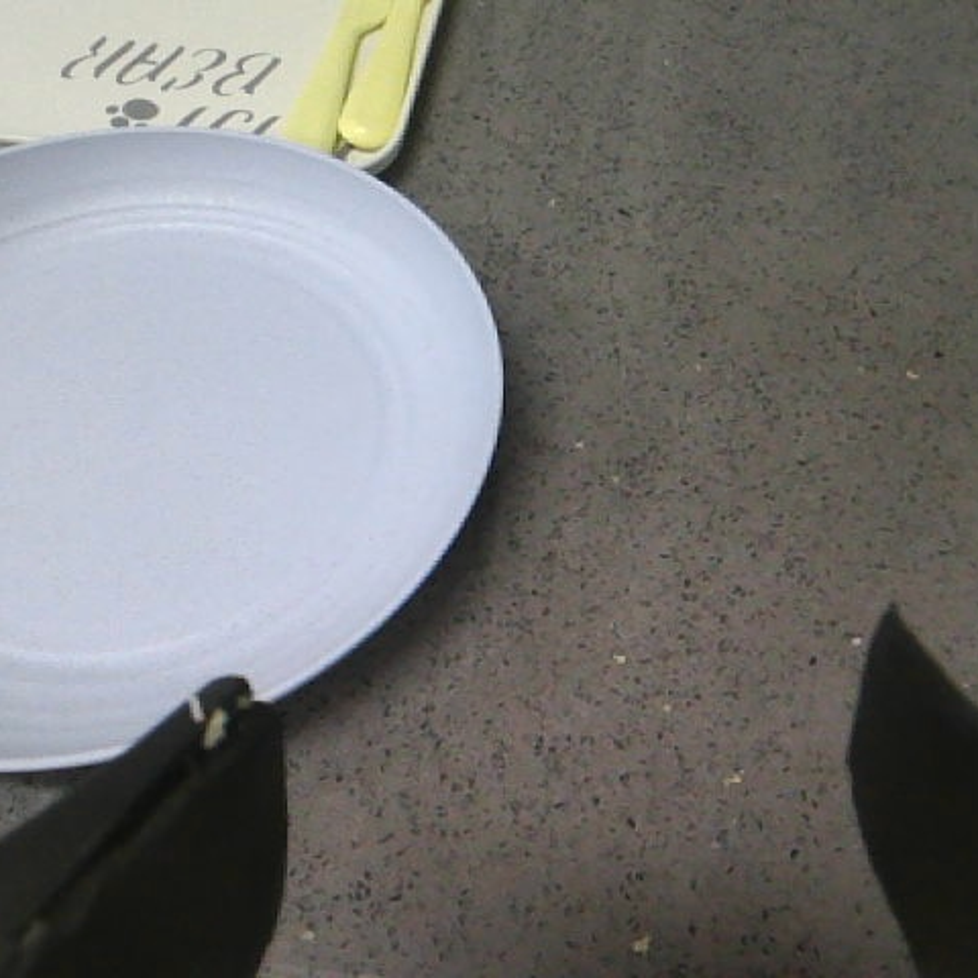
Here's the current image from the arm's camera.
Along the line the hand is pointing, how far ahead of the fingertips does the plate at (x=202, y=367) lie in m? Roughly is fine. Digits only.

0.22

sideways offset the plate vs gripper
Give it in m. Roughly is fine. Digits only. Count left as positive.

+0.12

